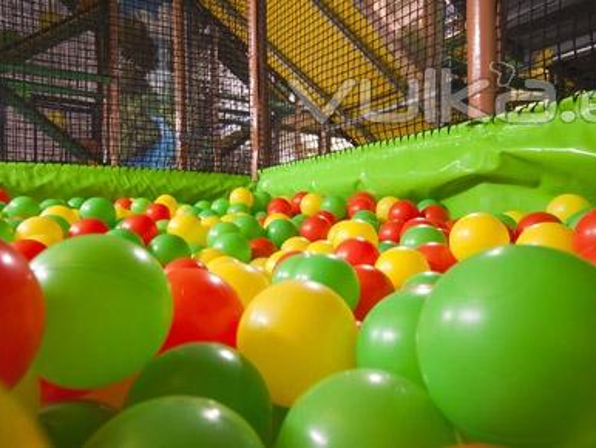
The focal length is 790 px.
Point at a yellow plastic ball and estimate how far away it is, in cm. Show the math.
Location: (297, 337)
Endpoints: (261, 373), (337, 295)
Size in pixels = sqrt((337 - 261)^2 + (373 - 295)^2) = 109 px
Physical size ≈ 6.5 cm
Depth = focal length * physical size / size in pixels = 790 * 6.5 / 109 = 47.1 cm
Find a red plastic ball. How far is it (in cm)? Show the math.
Location: (203, 309)
Endpoints: (184, 269), (226, 345)
Size in pixels = sqrt((226 - 184)^2 + (345 - 269)^2) = 87 px
Physical size ≈ 5.6 cm
Depth = focal length * physical size / size in pixels = 790 * 5.6 / 87 = 50.9 cm
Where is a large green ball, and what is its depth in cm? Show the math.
Location: (99, 311)
Endpoints: (85, 388), (113, 237)
Size in pixels = sqrt((113 - 85)^2 + (388 - 237)^2) = 154 px
Physical size ≈ 8.2 cm
Depth = focal length * physical size / size in pixels = 790 * 8.2 / 154 = 42.1 cm
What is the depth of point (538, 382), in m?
0.34
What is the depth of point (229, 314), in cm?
51.7
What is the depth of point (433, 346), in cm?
35.9
